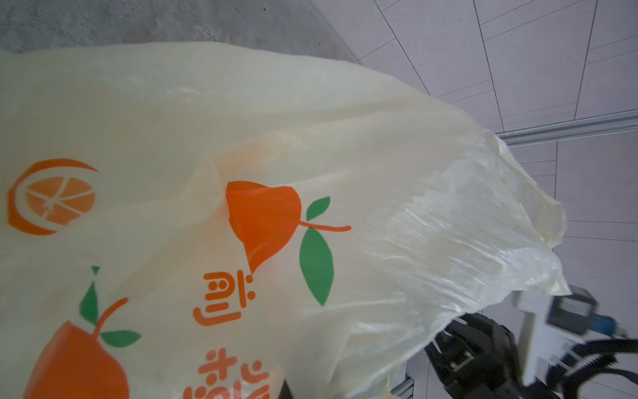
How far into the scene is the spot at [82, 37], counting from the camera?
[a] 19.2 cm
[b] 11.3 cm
[a]
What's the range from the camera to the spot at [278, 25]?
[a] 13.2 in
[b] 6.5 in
[a]
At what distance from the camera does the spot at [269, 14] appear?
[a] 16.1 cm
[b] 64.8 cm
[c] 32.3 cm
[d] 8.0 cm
[c]
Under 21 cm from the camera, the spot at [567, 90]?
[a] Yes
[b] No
[b]
